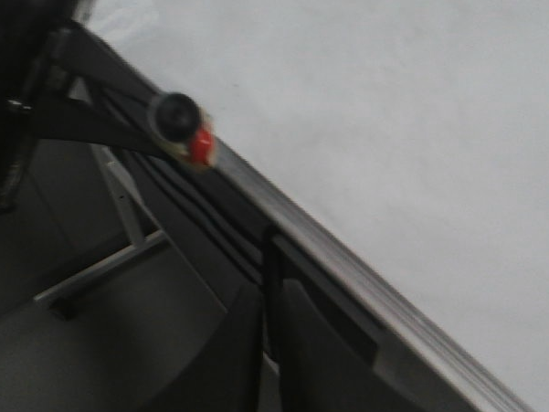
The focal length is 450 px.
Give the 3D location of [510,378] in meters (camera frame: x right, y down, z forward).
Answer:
(0.113, 0.083, 0.219)

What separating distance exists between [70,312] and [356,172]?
49.68 inches

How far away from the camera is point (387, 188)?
10.38 inches

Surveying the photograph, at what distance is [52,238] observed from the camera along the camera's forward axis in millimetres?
1183

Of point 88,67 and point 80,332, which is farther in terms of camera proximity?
point 80,332

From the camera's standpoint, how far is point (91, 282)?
1.336 metres

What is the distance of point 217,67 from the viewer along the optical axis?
362mm

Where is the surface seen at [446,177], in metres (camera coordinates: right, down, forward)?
(0.093, -0.015, 0.244)

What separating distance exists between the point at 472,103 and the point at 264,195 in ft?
0.473

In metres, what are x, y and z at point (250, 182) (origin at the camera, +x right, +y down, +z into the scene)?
(-0.017, -0.017, 0.325)

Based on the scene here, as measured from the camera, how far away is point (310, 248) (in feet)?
0.948

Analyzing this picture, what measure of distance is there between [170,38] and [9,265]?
102.1 cm

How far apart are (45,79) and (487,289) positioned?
9.50 inches

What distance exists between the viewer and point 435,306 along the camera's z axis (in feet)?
0.794

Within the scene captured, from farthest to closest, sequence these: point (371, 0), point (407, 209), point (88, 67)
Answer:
point (371, 0) > point (407, 209) > point (88, 67)

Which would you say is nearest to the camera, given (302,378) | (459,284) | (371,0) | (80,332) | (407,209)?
(302,378)

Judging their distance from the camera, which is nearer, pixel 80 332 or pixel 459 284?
pixel 459 284

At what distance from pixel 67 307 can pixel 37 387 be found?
220 millimetres

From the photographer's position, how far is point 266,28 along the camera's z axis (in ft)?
1.094

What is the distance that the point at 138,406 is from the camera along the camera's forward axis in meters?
0.064

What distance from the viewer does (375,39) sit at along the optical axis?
27.8cm

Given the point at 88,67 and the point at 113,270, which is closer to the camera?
the point at 88,67

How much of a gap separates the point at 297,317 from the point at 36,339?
1.396m
